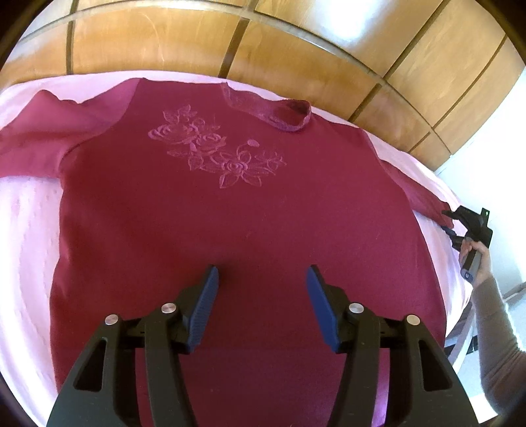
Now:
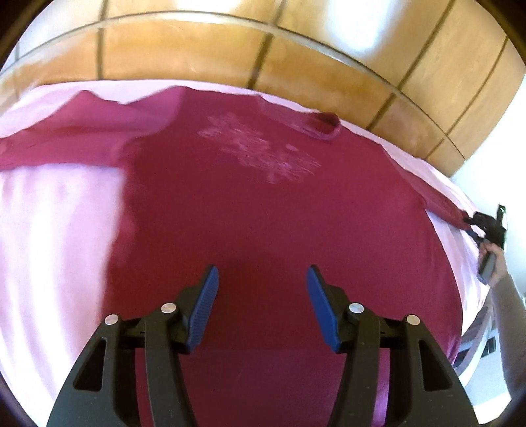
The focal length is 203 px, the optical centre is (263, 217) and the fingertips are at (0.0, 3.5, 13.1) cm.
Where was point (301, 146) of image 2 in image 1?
[266, 140]
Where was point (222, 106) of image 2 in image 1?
[181, 98]
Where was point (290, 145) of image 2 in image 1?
[253, 140]
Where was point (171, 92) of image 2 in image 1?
[126, 85]
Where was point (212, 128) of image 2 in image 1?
[164, 125]
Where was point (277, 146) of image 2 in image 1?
[237, 142]
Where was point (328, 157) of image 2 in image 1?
[297, 151]
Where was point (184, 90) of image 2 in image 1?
[140, 82]
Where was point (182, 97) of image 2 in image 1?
[136, 91]
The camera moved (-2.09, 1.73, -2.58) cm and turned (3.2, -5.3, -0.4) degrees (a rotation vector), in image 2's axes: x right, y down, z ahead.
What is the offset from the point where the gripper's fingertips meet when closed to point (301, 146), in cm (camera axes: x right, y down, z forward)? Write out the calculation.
Match in image 1: (266, 140)
Lens distortion: too large to triangulate
Depth by eye ≈ 22.9 cm
Right of the camera ≈ 4.5 cm
Down from the camera ≈ -8.5 cm
From the fingertips = (right, down, depth) - fingertips = (4.5, -8.5, 22.9) - (0.0, 3.5, 13.1) = (4.5, -12.0, 9.8) cm
Between the fingers? no
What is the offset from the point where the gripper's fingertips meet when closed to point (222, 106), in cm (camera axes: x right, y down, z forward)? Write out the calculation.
Match in image 1: (181, 98)
Lens distortion: too large to triangulate
Depth by eye ≈ 22.6 cm
Right of the camera ≈ -5.1 cm
Down from the camera ≈ -14.1 cm
From the fingertips = (right, down, depth) - fingertips = (-5.1, -14.1, 22.6) - (0.0, 3.5, 13.1) = (-5.1, -17.6, 9.5) cm
Between the fingers? no
